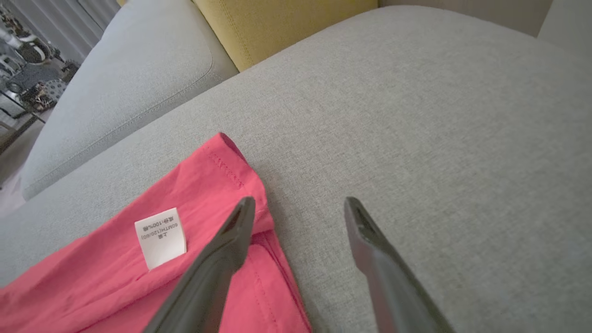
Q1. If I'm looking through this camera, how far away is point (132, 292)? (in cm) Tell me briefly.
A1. The estimated depth of point (132, 292) from the camera is 13.8 cm.

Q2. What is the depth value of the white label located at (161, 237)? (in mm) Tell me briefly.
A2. The white label located at (161, 237) lies at roughly 145 mm from the camera.

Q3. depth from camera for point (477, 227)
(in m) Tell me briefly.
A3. From where the picture was taken, point (477, 227) is about 0.123 m away.

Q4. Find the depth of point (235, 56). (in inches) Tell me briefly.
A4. The camera is separated from point (235, 56) by 18.2 in.

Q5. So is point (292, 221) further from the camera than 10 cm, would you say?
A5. yes

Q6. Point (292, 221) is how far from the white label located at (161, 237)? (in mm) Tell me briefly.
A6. The straight-line distance between the white label located at (161, 237) and point (292, 221) is 85 mm.

